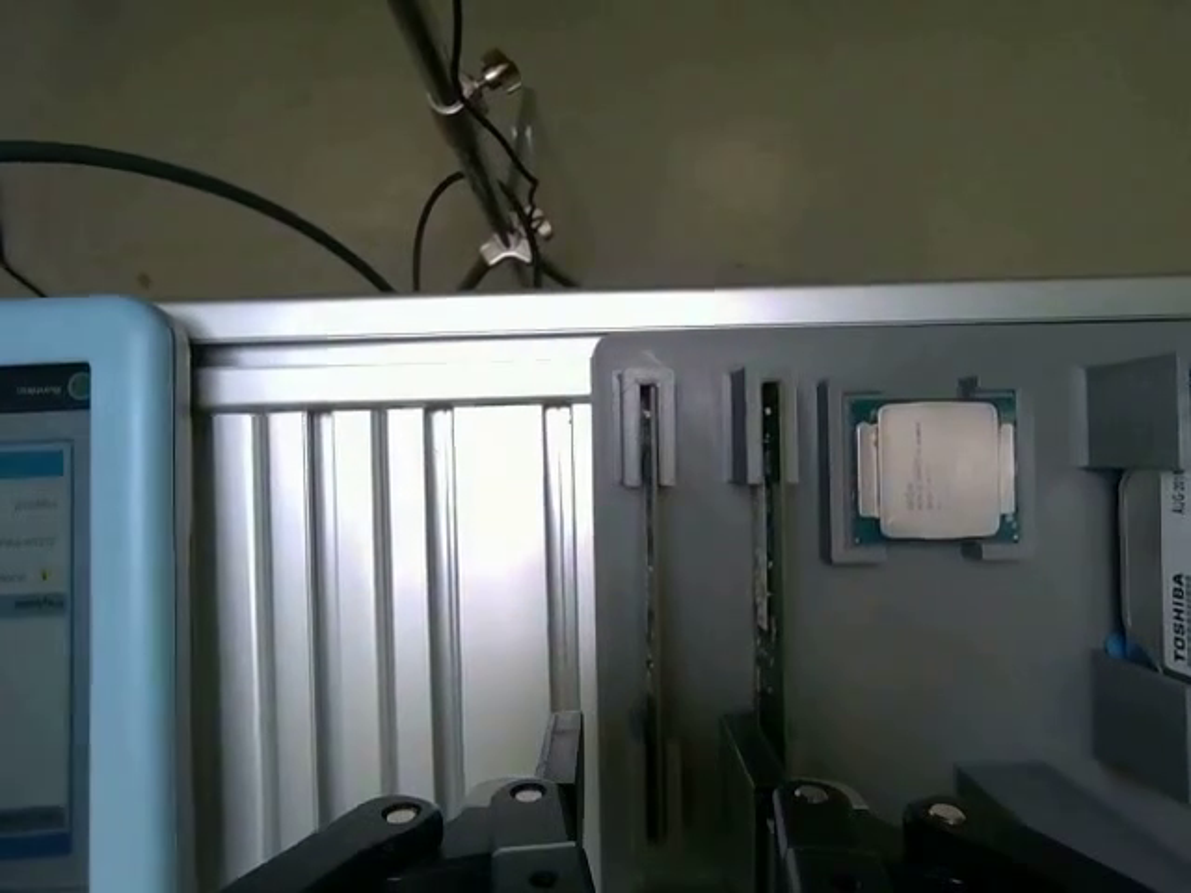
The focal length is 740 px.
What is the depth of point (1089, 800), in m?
0.217
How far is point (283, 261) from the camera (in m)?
1.116
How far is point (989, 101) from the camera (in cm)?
112.6
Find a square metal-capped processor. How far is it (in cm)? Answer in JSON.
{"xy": [936, 460], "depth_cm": 22.3}
